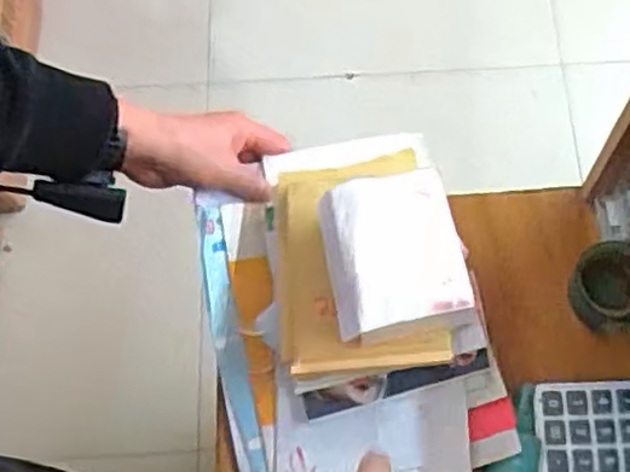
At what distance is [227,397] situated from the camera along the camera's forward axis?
67.0 centimetres

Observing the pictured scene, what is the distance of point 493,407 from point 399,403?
0.079 meters

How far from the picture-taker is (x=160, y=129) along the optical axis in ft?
2.071

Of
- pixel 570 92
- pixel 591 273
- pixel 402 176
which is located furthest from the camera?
pixel 570 92

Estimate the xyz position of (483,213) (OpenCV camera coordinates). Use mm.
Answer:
(164, -23, 739)

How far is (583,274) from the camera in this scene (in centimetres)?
68.1

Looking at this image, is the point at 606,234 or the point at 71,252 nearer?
the point at 606,234

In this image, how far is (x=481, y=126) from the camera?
1718 millimetres

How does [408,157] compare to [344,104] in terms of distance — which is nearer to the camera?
[408,157]

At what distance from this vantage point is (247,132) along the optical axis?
2.305 feet

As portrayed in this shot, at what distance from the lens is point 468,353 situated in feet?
2.052

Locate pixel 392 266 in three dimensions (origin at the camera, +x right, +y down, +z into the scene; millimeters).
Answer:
(58, 22, 568)

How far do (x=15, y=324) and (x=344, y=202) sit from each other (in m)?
1.244

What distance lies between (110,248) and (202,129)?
107.0 centimetres

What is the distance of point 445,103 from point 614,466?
1200mm

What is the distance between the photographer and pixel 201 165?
2.104 feet

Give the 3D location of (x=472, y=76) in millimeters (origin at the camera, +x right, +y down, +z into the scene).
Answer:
(352, -358, 1692)

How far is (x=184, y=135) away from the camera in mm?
638

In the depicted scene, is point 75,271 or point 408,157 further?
point 75,271

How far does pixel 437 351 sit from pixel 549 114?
1.215 m

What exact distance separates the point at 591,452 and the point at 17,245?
134.9 centimetres

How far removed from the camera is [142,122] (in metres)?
0.628

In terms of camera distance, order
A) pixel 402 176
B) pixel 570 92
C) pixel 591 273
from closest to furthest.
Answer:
pixel 402 176, pixel 591 273, pixel 570 92
